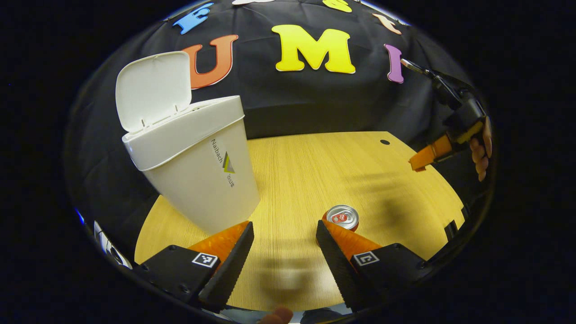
Which is at less depth: the red pop can @ (342, 216) or the white desktop bin @ (193, 175)?

The white desktop bin

Give the 3D distance separating the white desktop bin @ (193, 175) and the point at (392, 184). A rough figure will do.

50 centimeters

For this image, is the camera closer to the point at (338, 181) or not, when compared with the point at (254, 99)?

Yes

i need the depth for the table @ (315, 180)
A rough figure will do.

40 centimeters

From the camera's viewpoint, is the point at (277, 84) closer in than the point at (184, 149)?

No

